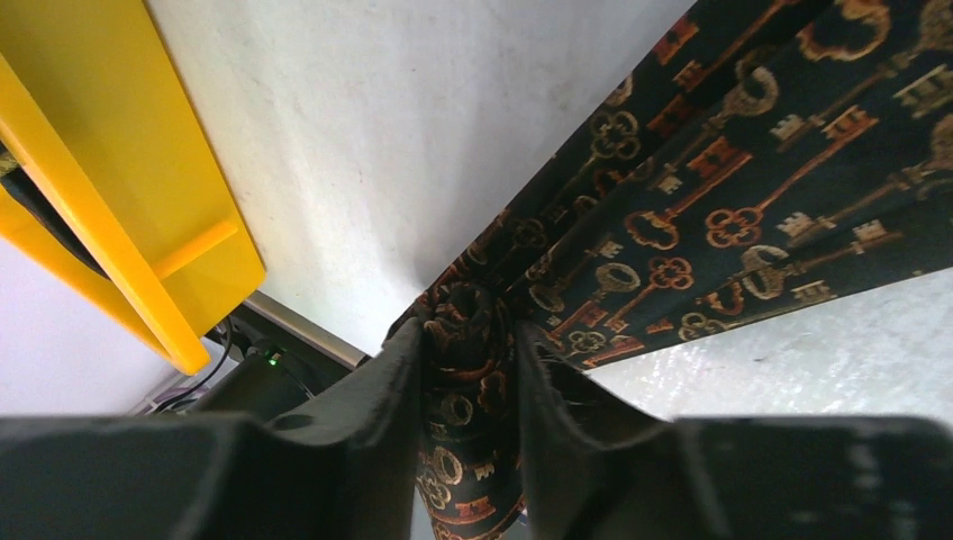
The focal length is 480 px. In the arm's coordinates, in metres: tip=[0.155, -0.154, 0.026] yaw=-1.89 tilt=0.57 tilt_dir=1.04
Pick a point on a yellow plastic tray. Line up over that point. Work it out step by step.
Yellow plastic tray: pixel (100, 129)
Going straight down, the gripper lands at: (502, 291)
Error right in the image: about -0.140 m
Error up in the image: about 0.037 m
Image right, in the arm's axes = (cos(yaw), sin(yaw)) = (cos(-1.89), sin(-1.89)) = (-0.314, -0.949)
Image up, in the arm's axes = (-sin(yaw), cos(yaw)) = (0.949, -0.314)
Move = error right * image right + error up * image up = -0.140 * (-0.314, -0.949) + 0.037 * (0.949, -0.314) = (0.079, 0.121) m
New position = tip + move = (0.155, -0.154) + (0.079, 0.121) = (0.234, -0.033) m
Distance to move = sqrt(0.079^2 + 0.121^2) = 0.145 m
Lined up before moving (within 0.02 m)? 0.145 >= 0.02, so no
